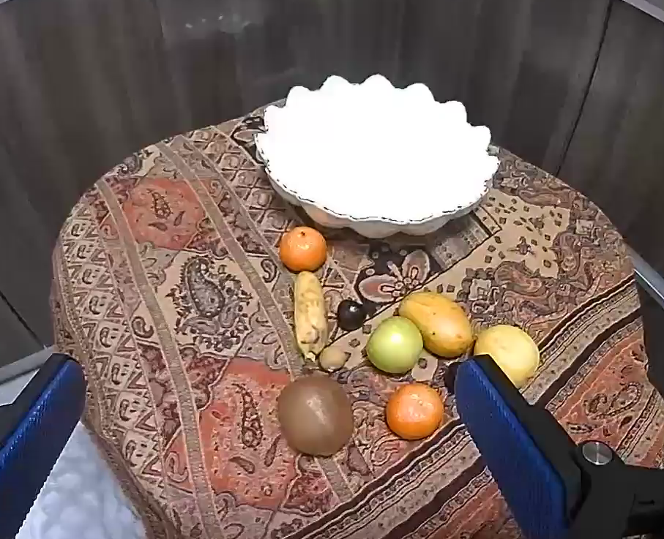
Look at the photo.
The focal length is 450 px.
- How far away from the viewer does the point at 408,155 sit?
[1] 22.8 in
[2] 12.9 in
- 1
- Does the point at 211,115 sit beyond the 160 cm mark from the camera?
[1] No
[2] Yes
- 1
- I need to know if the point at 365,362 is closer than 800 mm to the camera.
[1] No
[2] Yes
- 2
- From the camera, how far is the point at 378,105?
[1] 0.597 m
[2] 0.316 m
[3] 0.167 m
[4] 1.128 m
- 1
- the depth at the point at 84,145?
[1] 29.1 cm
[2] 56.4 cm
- 2
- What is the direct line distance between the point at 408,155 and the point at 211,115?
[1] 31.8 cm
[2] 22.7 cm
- 1
